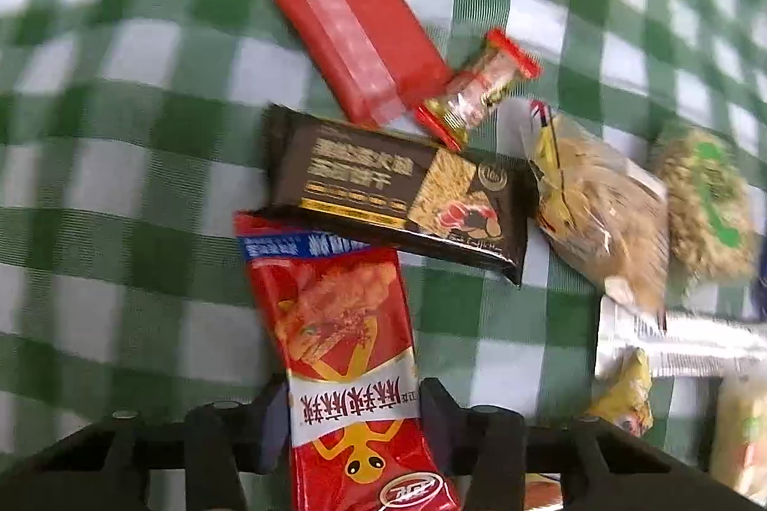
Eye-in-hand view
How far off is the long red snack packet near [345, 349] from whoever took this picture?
14.5 centimetres

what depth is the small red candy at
17.3 centimetres

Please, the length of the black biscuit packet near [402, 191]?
10.5 centimetres

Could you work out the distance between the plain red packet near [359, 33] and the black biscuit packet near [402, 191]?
6.9 centimetres

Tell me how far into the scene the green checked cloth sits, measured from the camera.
15.4 centimetres

